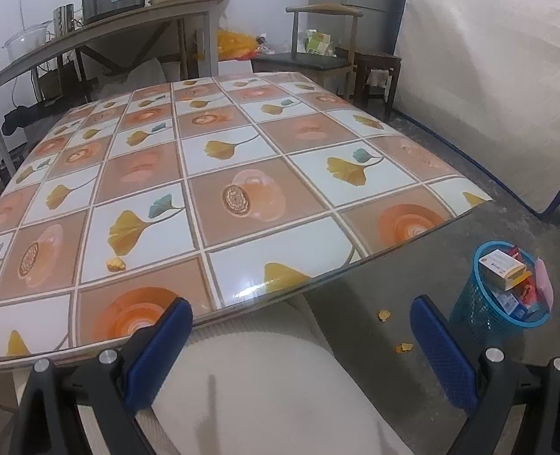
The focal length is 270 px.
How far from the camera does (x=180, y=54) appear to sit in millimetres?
1364

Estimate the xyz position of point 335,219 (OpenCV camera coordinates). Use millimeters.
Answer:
(41, -6, 197)

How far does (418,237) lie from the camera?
190 millimetres

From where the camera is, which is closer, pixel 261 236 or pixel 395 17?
pixel 261 236

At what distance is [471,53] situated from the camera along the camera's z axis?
0.994 m

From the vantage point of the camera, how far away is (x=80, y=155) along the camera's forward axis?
0.991 ft

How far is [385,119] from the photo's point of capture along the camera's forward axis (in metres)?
1.574

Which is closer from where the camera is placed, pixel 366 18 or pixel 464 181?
pixel 464 181

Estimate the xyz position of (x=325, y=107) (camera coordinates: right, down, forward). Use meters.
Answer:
(0.065, -0.178, 0.375)

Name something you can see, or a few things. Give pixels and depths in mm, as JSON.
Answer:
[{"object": "counter", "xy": [257, 154], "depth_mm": 274}]

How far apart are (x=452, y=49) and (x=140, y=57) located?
6.547 feet

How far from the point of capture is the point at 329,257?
173mm

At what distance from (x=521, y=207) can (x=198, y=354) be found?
1.491m

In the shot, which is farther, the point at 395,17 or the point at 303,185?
the point at 395,17

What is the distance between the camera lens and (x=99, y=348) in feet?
0.402

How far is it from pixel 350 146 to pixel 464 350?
0.834 feet

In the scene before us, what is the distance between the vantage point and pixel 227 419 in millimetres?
123

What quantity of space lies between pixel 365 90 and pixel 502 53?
1014 millimetres
